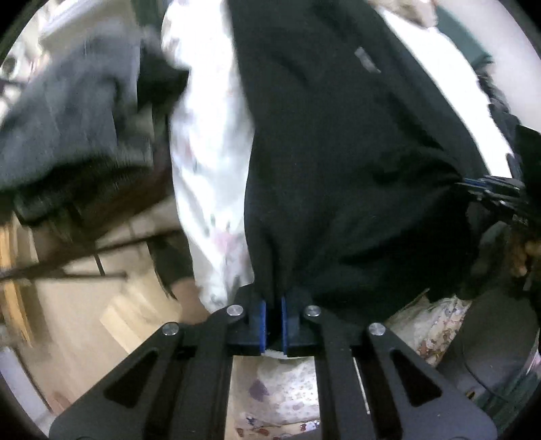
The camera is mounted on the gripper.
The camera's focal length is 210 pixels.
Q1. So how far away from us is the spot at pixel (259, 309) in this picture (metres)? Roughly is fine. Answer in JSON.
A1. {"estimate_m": 0.09}

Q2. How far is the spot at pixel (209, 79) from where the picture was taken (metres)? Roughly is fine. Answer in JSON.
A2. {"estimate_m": 0.20}

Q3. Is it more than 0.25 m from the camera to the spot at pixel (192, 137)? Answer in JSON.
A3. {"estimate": false}

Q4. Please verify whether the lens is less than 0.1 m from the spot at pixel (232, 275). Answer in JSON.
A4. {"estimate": false}

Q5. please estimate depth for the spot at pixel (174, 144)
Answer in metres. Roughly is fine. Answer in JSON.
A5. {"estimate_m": 0.19}

